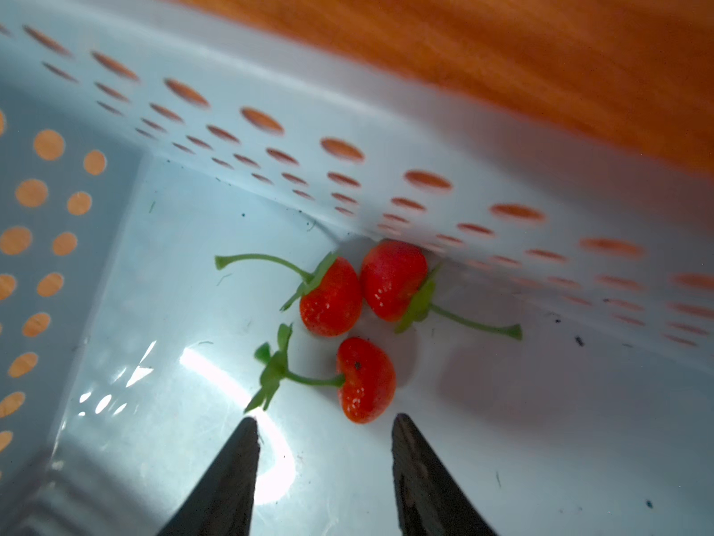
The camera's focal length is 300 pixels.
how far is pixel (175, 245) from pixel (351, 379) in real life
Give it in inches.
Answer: 3.5
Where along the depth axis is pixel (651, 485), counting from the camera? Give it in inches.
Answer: 4.7
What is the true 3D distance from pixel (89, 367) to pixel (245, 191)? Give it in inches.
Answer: 4.0
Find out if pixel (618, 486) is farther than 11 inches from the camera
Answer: no
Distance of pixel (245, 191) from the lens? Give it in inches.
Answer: 4.8
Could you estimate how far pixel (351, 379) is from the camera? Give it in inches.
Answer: 4.3
